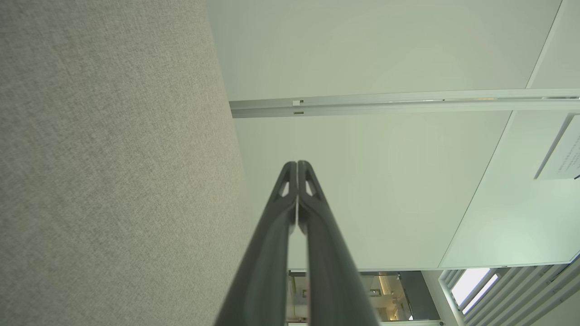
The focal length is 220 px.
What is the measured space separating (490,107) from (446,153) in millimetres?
200

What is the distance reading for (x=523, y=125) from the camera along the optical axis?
74.4 cm

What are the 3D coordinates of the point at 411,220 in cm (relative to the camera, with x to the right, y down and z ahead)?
(55.9, 30.4, 101.8)

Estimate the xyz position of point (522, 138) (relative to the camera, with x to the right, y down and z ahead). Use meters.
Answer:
(0.838, -0.059, 0.768)

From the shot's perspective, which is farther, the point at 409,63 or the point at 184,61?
the point at 409,63

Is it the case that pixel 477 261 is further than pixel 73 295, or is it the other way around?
pixel 477 261

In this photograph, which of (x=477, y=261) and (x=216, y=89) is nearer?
(x=216, y=89)

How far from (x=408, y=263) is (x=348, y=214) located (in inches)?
20.24

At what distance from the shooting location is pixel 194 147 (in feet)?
0.896

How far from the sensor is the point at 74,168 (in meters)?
0.134

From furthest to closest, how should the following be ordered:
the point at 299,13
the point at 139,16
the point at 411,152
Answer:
the point at 411,152 → the point at 299,13 → the point at 139,16

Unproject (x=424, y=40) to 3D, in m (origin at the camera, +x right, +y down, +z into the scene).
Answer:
(0.380, -0.327, 0.620)

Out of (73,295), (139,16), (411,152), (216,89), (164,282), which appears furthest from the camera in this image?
(411,152)

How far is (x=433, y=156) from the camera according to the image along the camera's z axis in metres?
0.829

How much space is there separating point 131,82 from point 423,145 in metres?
0.882

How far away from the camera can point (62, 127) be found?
0.417ft

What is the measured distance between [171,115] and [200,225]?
0.143 m

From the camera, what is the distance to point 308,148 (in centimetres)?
84.9

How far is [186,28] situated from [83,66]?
15.9cm

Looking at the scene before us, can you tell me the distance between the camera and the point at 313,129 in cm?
80.5

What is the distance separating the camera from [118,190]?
0.546ft

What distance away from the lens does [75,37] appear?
0.438ft

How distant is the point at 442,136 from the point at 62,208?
94.9 centimetres
